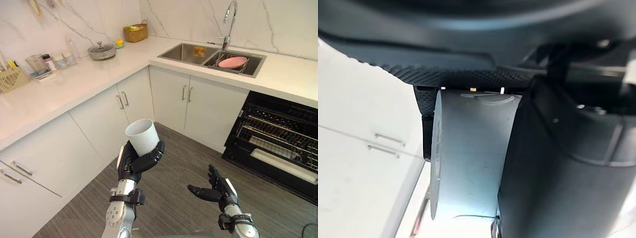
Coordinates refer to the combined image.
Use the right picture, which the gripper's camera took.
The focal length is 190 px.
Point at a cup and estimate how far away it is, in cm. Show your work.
Pixel: (468, 158)
Endpoints: (471, 216), (477, 91)
Size in the image = sqrt((477 - 471)^2 + (216 - 91)^2) = 125 px
Physical size ≈ 5.3 cm
Depth = focal length * physical size / size in the image = 190 * 5.3 / 125 = 8.1 cm
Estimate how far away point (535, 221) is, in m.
0.055
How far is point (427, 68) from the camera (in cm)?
7.4
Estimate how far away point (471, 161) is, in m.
0.074
